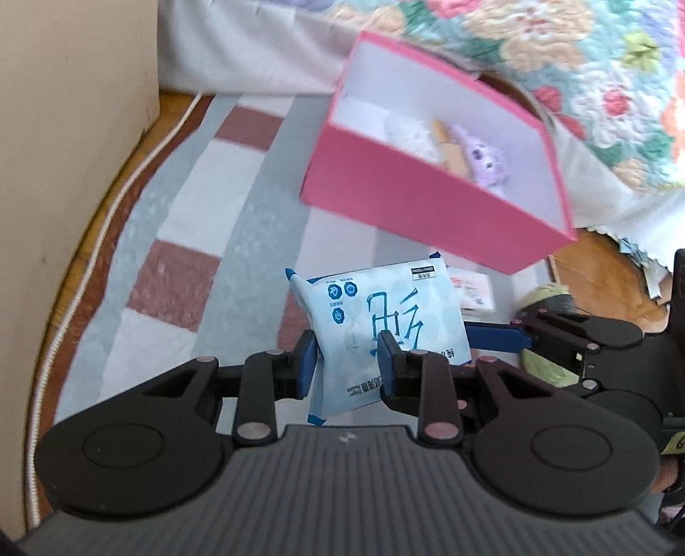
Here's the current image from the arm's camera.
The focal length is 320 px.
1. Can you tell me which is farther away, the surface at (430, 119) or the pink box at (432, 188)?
the surface at (430, 119)
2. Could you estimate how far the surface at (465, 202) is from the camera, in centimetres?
26.4 centimetres
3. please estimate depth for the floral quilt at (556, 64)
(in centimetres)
28.1 centimetres
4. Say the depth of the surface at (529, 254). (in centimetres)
31.7 centimetres
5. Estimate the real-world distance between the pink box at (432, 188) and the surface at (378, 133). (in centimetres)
16.8 centimetres
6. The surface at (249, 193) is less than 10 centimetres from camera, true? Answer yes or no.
no
